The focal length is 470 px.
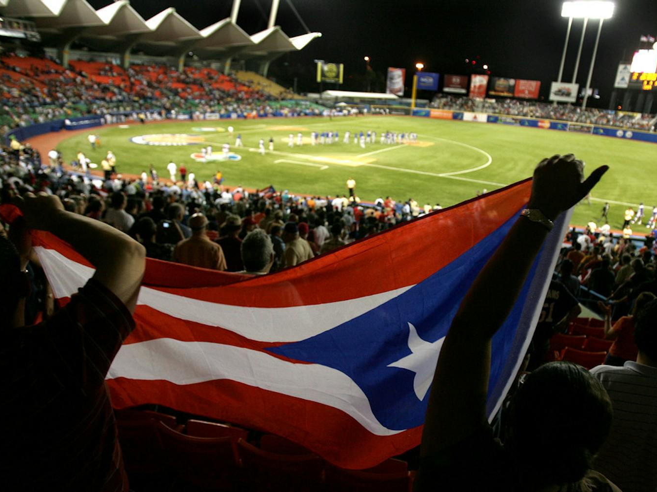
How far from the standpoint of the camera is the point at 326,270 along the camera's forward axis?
279 centimetres

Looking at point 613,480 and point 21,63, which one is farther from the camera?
point 21,63

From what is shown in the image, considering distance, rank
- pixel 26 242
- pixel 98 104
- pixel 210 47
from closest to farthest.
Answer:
1. pixel 26 242
2. pixel 98 104
3. pixel 210 47

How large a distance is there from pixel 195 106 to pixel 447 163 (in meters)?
38.0

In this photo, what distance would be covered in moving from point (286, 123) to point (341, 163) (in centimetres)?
2597

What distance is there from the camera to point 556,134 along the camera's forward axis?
190ft

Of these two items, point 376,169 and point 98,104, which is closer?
point 376,169

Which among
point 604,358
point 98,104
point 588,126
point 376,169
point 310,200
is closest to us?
point 604,358

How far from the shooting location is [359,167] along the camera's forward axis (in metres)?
33.4

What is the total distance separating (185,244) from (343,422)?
3670mm

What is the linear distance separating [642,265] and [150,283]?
8668mm

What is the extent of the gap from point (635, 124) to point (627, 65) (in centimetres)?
916

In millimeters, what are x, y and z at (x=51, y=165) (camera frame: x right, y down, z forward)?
(-15867, -4595, 27080)

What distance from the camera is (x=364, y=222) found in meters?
15.4

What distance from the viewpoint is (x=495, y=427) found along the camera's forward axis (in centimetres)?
356

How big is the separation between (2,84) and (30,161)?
1040 inches

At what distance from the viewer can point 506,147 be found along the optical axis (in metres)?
44.8

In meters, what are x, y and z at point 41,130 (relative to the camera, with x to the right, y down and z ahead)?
(-23.51, -9.45, 38.75)

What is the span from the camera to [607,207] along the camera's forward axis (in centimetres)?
2359

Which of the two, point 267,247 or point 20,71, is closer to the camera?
point 267,247

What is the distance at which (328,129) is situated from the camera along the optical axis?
5234 cm

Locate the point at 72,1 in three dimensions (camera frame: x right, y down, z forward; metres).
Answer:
(-31.42, -30.07, 58.04)

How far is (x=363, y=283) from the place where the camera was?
9.03 ft
